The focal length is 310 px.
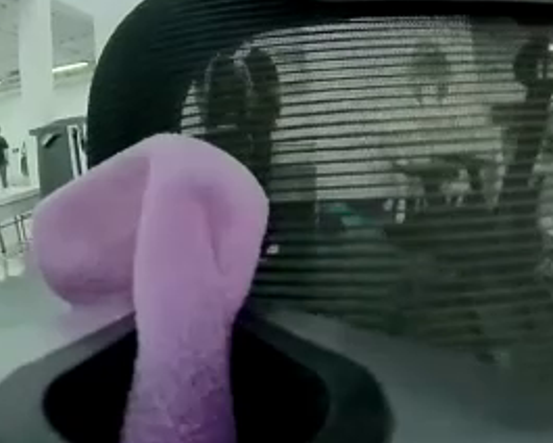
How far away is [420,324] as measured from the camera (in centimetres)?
11.7

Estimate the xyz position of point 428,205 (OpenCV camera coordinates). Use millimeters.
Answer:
(52, -4, 108)

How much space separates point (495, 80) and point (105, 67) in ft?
0.506

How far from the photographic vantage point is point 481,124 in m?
0.099

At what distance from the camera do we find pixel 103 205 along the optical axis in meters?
0.091

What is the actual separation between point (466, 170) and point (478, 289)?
4.1 cm

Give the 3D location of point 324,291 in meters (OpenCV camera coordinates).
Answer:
(0.017, 0.025, 0.118)

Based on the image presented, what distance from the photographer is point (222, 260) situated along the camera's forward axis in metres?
0.093

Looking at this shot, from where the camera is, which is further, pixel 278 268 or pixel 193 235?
pixel 278 268

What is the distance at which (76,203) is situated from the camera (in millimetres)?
89

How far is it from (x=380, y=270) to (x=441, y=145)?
0.047 m

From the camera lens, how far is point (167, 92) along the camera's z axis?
112mm

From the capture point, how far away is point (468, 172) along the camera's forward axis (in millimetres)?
103

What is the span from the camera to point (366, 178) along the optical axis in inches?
4.28

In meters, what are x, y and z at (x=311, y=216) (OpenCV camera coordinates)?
(0.013, -0.002, 0.114)

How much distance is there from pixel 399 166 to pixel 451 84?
0.033 meters

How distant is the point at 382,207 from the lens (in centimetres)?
11.0

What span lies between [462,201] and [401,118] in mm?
35

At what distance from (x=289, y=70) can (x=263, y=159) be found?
1.32 inches
